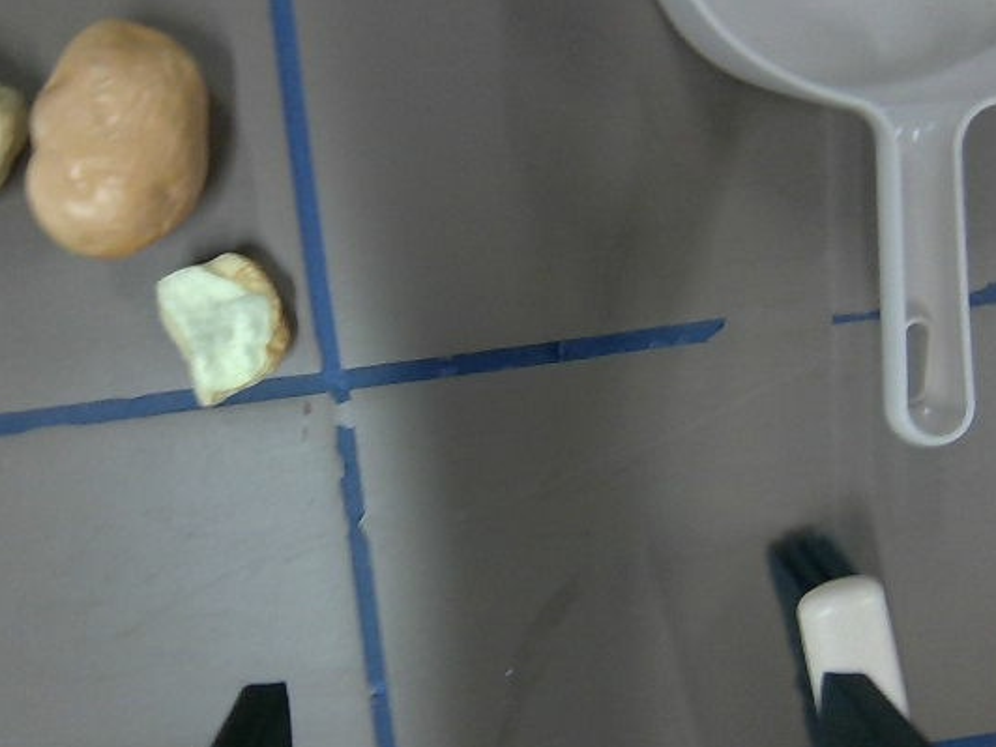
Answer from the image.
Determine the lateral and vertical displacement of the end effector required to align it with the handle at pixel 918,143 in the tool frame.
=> For a straight-on approach to the handle at pixel 918,143, shift the end effector 16.0 cm to the right and 13.3 cm up.
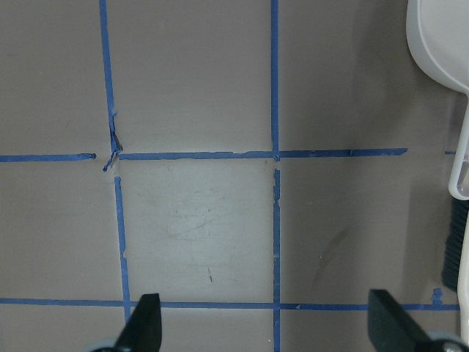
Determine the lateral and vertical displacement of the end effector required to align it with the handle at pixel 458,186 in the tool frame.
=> For a straight-on approach to the handle at pixel 458,186, shift the end effector 25.5 cm to the right and 1.7 cm up.
